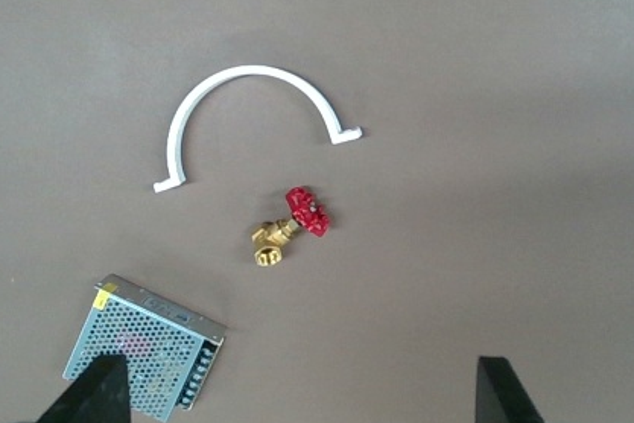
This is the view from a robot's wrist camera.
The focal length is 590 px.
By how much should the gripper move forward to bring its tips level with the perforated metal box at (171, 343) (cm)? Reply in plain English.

About 38.7 centimetres.

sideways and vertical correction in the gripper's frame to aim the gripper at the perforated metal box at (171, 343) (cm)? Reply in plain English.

Go 15.2 centimetres to the left and 14.2 centimetres down.

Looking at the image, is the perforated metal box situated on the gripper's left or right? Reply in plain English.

I'd say left.

